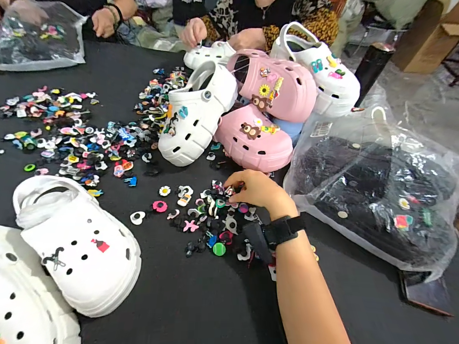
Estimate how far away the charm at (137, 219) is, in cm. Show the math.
Edges: (129, 216), (145, 216)
True span: about 3.1 cm
Span in the image = 145 - 129 = 16 px
Focal length: about 200 px
Depth = focal length * true span / span in the image = 200 * 3.1 / 16 = 38.8 cm
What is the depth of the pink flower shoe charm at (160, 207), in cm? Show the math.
Edges: (152, 206), (167, 206)
True span: about 3.3 cm
Span in the image = 167 - 152 = 15 px
Depth = focal length * true span / span in the image = 200 * 3.3 / 15 = 44.0 cm
